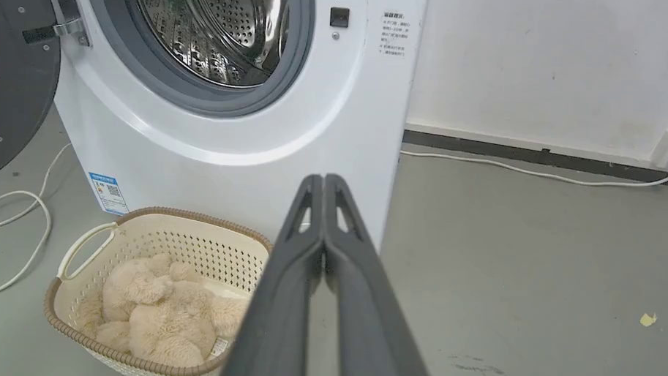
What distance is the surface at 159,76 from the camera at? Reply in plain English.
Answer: The surface at 159,76 is at a depth of 21.6 in.
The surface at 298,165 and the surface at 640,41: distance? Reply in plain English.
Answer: The distance separating the surface at 298,165 and the surface at 640,41 is roughly 32.7 in.
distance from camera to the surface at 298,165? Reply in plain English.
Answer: The camera depth at the surface at 298,165 is 21.5 in.
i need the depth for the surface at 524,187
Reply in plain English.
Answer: The distance between the lens and the surface at 524,187 is 37.5 in.
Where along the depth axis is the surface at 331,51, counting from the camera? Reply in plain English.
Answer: Measured from the camera, the surface at 331,51 is 17.4 in away.
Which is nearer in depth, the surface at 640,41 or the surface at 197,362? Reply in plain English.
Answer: Weighing the surface at 640,41 against the surface at 197,362 for camera distance, the nearer is the surface at 197,362.
